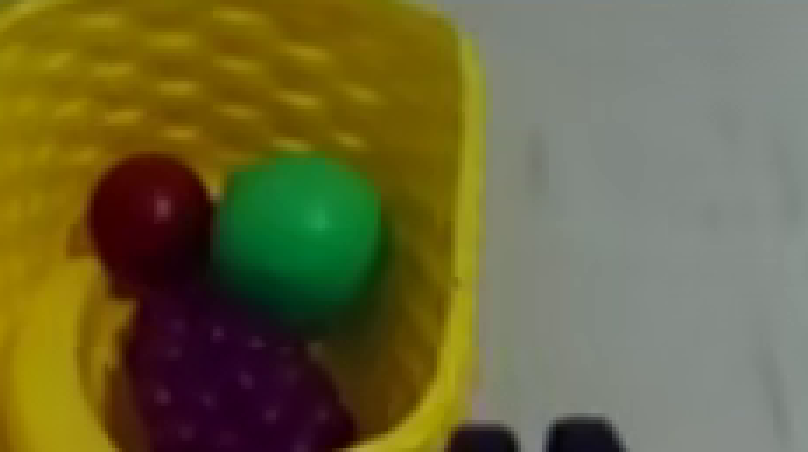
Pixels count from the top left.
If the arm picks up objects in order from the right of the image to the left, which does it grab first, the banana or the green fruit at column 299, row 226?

the green fruit

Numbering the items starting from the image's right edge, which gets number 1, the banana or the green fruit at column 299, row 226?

the green fruit

